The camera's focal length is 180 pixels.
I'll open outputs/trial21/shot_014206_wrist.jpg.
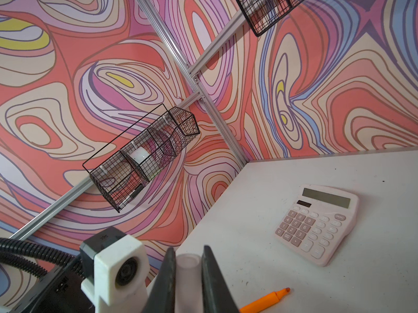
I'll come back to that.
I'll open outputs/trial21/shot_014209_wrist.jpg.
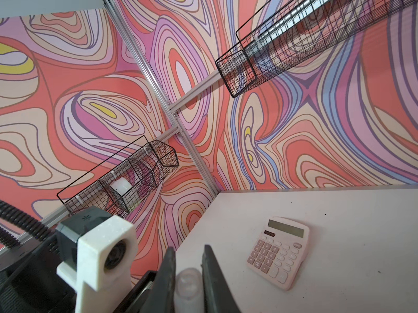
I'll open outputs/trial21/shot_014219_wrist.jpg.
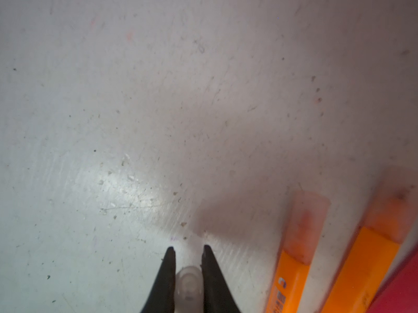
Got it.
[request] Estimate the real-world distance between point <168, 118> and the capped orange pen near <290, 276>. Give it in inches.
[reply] 4.4
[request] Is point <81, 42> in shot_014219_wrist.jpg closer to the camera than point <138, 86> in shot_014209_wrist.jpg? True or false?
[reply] True
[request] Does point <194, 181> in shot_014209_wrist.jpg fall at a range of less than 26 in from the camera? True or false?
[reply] False
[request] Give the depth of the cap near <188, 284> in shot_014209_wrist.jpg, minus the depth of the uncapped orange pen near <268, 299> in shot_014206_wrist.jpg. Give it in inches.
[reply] -10.4
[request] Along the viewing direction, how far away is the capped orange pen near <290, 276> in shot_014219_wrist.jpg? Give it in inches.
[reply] 4.3
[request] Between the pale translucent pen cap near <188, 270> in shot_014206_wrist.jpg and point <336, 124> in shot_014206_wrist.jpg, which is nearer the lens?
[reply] pale translucent pen cap near <188, 270> in shot_014206_wrist.jpg
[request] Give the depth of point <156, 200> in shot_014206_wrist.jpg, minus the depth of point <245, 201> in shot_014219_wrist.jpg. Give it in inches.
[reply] 21.7
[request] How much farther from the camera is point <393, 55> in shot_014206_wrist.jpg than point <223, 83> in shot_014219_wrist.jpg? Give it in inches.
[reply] 12.0
